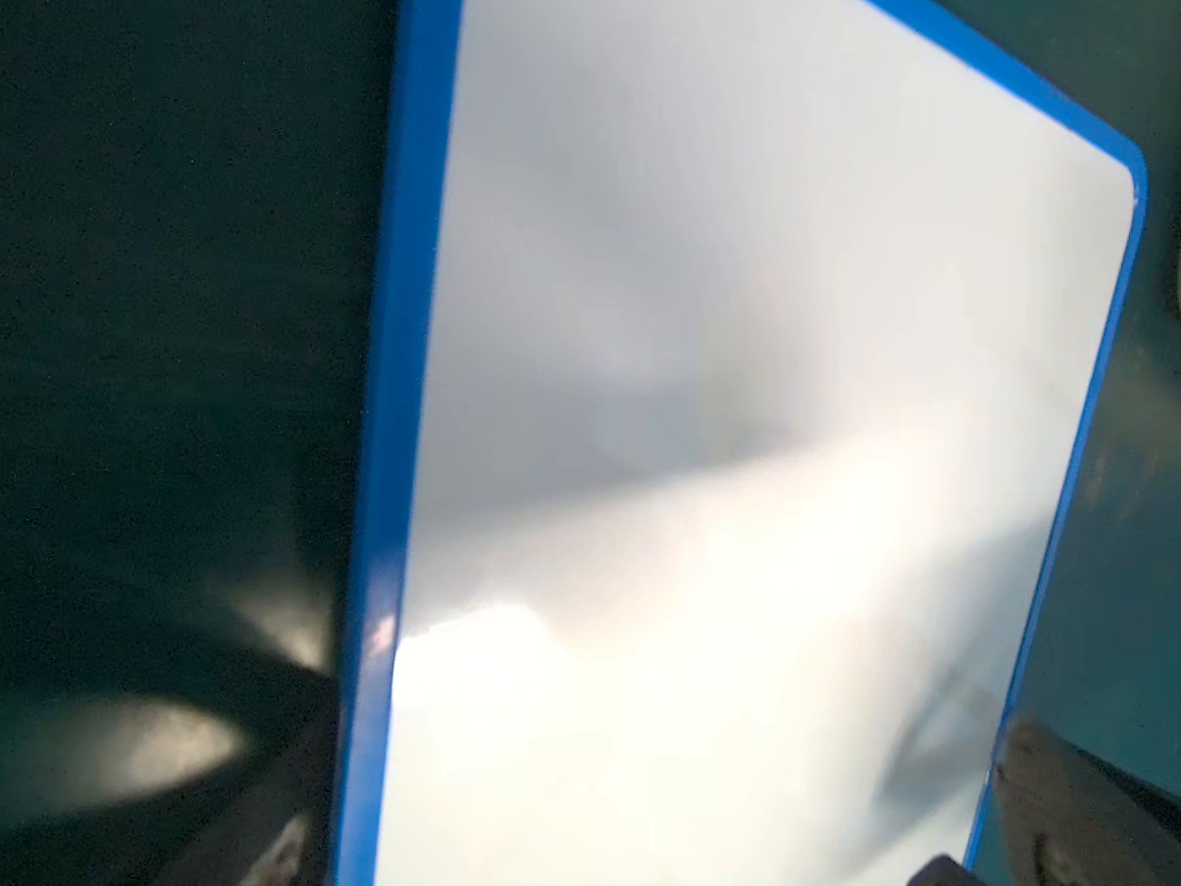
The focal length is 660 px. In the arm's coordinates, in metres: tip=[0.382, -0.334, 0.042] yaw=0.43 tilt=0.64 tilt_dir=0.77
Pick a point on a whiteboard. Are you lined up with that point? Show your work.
Whiteboard: pixel (762, 232)
Where the gripper would land if lowered straight down: (592, 629)
Offset right in the image: about 0.036 m
Offset up in the image: about 0.062 m
Image right, in the arm's axes = (cos(yaw), sin(yaw)) = (cos(0.43), sin(0.43)) = (0.909, 0.417)
Image up, in the arm's axes = (-sin(yaw), cos(yaw)) = (-0.417, 0.909)
Move = offset right * image right + offset up * image up = 0.036 * (0.909, 0.417) + 0.062 * (-0.417, 0.909) = (0.007, 0.071) m
Target = tip + move = (0.382, -0.334) + (0.007, 0.071) = (0.389, -0.263) m
Length of the move = sqrt(0.007^2 + 0.071^2) = 0.071 m
Lined up (within 0.02 m)? 0.071 >= 0.02, so no
